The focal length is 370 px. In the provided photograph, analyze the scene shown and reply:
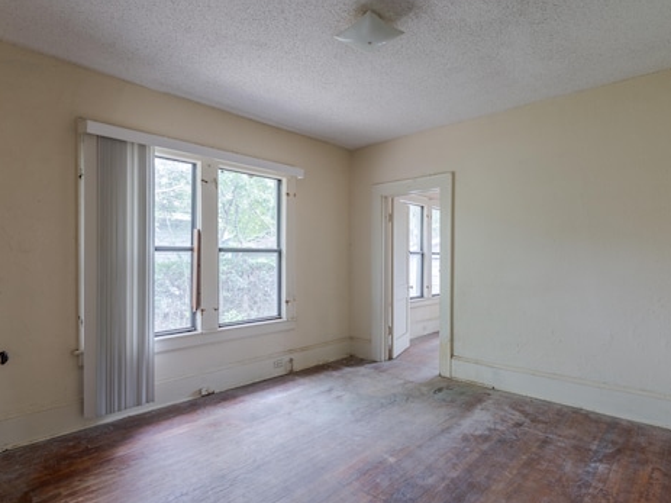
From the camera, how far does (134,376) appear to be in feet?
9.67

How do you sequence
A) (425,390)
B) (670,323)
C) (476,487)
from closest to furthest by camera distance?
(476,487) < (670,323) < (425,390)

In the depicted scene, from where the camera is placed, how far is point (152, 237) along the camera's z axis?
10.1 ft

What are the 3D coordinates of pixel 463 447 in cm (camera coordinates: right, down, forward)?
(86, 132, 246)

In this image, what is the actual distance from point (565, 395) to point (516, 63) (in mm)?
2719

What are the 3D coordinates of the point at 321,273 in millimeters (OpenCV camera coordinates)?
(-171, 273, 4564)

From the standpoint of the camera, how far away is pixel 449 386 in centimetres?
364

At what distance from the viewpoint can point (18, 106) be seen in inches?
102

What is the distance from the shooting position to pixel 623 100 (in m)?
2.92

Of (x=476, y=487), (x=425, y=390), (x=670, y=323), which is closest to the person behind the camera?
(x=476, y=487)

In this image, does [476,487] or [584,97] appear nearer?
[476,487]

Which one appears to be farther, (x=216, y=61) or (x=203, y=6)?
(x=216, y=61)

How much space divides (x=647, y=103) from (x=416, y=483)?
3.19 m

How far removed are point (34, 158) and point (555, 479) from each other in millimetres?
3887

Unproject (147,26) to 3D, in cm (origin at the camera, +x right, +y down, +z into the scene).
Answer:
(-114, -136, 233)

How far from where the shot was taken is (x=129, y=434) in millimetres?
2708

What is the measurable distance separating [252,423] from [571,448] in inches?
88.3

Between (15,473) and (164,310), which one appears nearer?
(15,473)

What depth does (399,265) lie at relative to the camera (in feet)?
15.8

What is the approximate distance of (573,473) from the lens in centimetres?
213

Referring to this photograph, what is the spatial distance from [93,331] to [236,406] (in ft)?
4.14

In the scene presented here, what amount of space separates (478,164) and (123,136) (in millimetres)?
3180

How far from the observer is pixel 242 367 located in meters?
3.74
